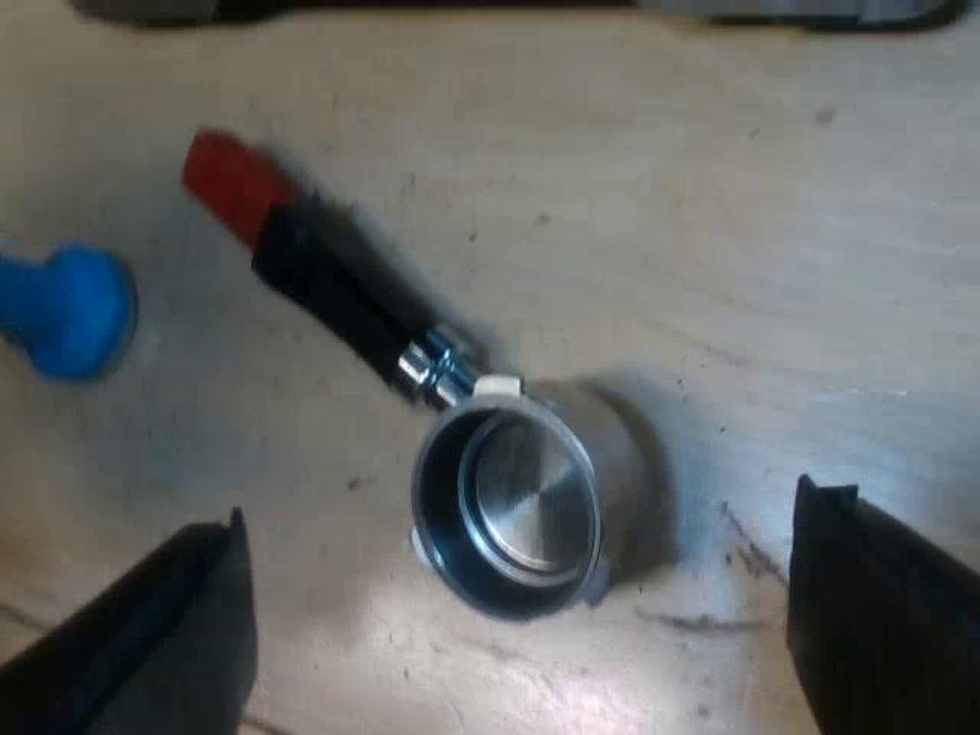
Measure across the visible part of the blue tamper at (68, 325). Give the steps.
Actual size ≈ 5.2 cm
Opposite edges: (68, 245), (68, 380)
Apparent size = 380 - 245 = 135 px
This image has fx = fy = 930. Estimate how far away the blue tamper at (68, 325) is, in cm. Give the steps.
Distance from the camera = focal length × actual size / apparent size = 930 × 5.2 / 135 = 35.8 cm
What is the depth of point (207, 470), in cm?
33.7
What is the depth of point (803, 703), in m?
0.242
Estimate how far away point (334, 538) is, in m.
0.310
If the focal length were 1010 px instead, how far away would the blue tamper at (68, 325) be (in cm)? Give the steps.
Distance from the camera = focal length × actual size / apparent size = 1010 × 5.2 / 135 = 38.9 cm
